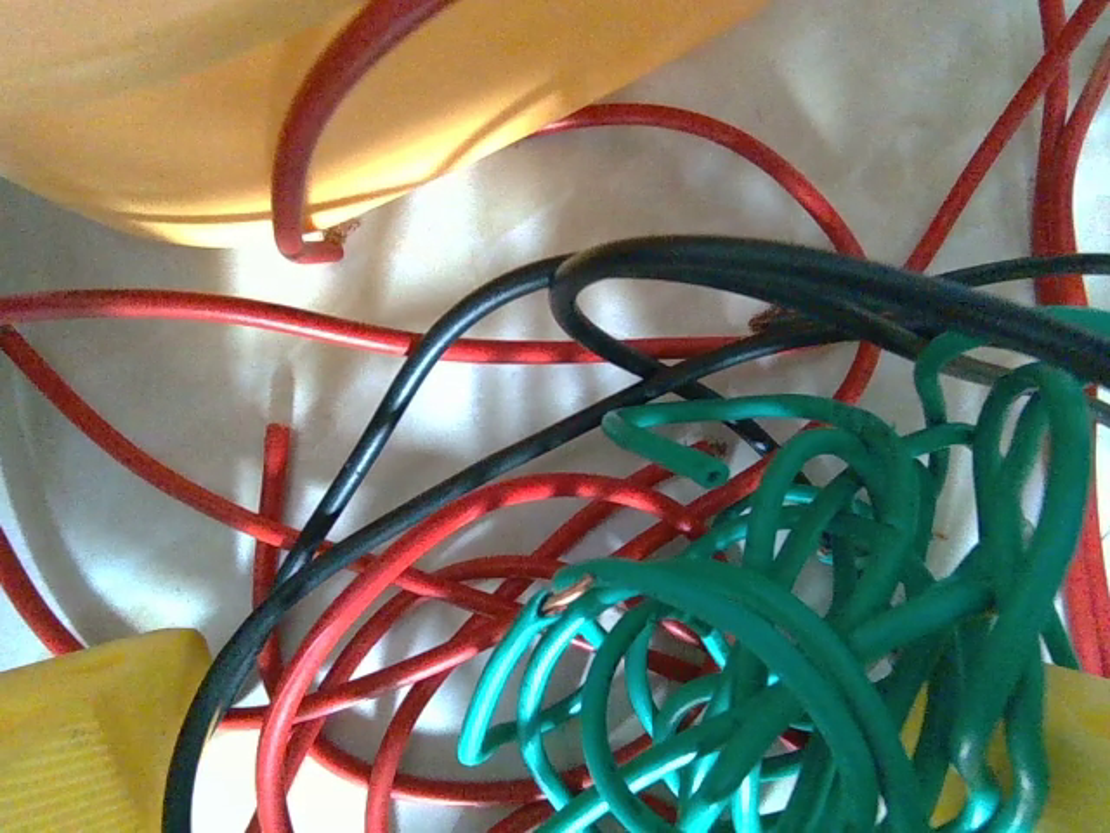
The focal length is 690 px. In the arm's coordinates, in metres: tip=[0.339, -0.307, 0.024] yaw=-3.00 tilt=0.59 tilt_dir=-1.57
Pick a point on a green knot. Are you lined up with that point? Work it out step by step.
Green knot: at (833, 677)
Where the gripper would land: (549, 671)
Gap right in the picture ≈ 0.024 m
Gap up in the picture ≈ 0.007 m
Picture right, in the arm's axes = (cos(yaw), sin(yaw)) = (cos(-3.00), sin(-3.00)) = (-0.990, -0.141)
Picture up, in the arm's axes = (-sin(yaw), cos(yaw)) = (0.141, -0.990)
Move = gap right × picture right + gap up × picture up = 0.024 × (-0.990, -0.141) + 0.007 × (0.141, -0.990) = (-0.023, -0.010) m
New position = tip + move = (0.339, -0.307) + (-0.023, -0.010) = (0.316, -0.317) m
Length of the move = √((-0.023)² + (-0.010)²) = 0.025 m
Lined up (within 0.02 m)? 0.025 ≥ 0.02, so no
